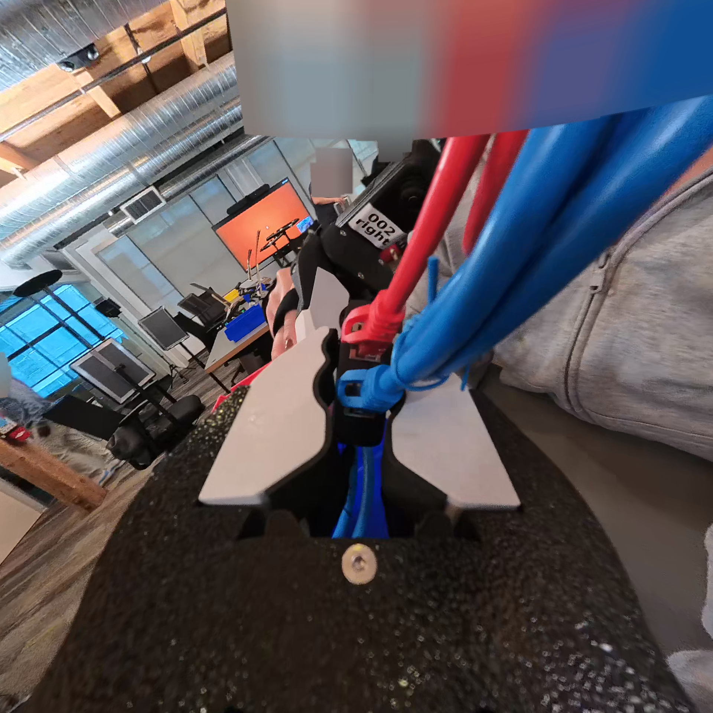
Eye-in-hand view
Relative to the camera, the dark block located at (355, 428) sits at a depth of 10.9 cm.
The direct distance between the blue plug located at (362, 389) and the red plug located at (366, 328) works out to 2.0 cm.
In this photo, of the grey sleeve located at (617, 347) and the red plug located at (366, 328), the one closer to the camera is the red plug.
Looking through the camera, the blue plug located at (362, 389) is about 9.5 cm away.
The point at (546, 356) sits 27.8 cm from the camera.
